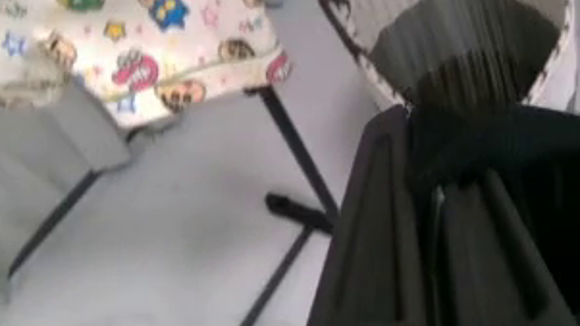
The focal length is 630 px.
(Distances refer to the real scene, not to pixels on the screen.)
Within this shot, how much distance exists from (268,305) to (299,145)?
35.9 centimetres

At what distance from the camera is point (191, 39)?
706mm

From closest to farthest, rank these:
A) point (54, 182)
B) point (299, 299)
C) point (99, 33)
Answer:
point (99, 33)
point (299, 299)
point (54, 182)

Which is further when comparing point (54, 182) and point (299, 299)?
point (54, 182)

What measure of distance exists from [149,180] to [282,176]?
0.338 m

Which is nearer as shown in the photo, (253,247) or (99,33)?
(99,33)

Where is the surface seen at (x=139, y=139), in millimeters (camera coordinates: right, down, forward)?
(-369, -57, 1616)

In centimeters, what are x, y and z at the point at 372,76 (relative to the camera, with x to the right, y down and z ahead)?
(11.6, -12.0, 86.2)

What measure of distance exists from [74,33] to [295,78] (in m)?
0.923

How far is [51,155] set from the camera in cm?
150.0

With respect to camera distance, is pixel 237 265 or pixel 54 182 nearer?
pixel 237 265

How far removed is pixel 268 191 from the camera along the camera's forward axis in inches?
54.18

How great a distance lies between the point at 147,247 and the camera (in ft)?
4.594

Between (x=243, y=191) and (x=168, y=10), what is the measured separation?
75.2cm

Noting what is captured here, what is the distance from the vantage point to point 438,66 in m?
1.221

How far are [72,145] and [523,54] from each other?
1.027 metres

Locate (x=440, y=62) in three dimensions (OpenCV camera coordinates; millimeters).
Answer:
(300, -198, 1220)

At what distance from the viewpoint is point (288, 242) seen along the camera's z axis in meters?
1.282

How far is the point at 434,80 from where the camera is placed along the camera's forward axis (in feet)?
4.028

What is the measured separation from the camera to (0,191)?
1.436 meters

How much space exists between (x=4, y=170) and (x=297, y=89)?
67.3 cm

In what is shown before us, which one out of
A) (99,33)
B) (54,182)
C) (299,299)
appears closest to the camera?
(99,33)

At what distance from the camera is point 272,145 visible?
1.462m
